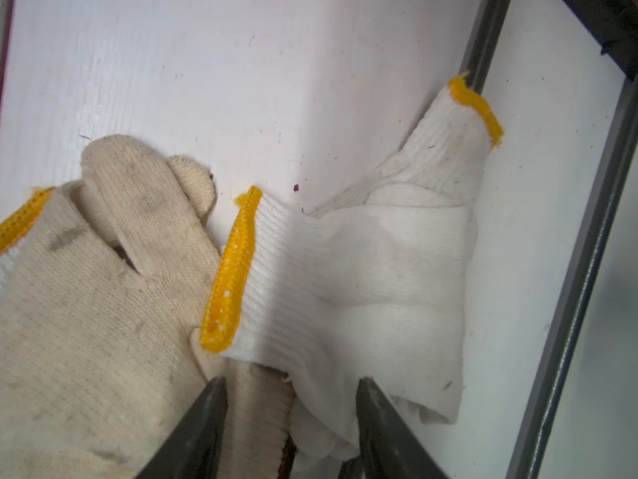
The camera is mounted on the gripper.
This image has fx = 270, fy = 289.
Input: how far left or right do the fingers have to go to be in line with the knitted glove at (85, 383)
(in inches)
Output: left by 2.8in
